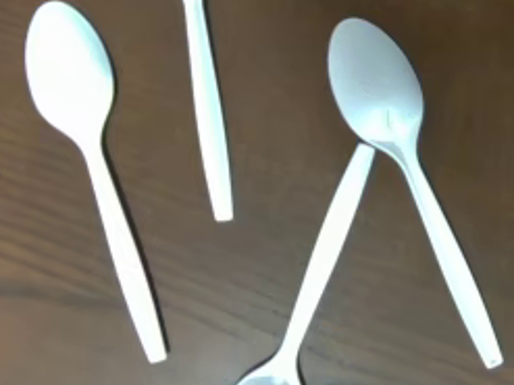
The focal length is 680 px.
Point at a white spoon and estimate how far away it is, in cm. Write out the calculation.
Pixel: (71, 82)
Edges: (51, 3), (127, 306)
Size in pixels = √((127 - 51)² + (306 - 3)²) = 312 px
Real size ≈ 13.9 cm
Distance = focal length × real size / size in pixels = 680 × 13.9 / 312 = 30.3 cm
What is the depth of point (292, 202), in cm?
30.4
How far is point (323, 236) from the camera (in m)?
0.30
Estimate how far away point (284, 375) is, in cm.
30.5
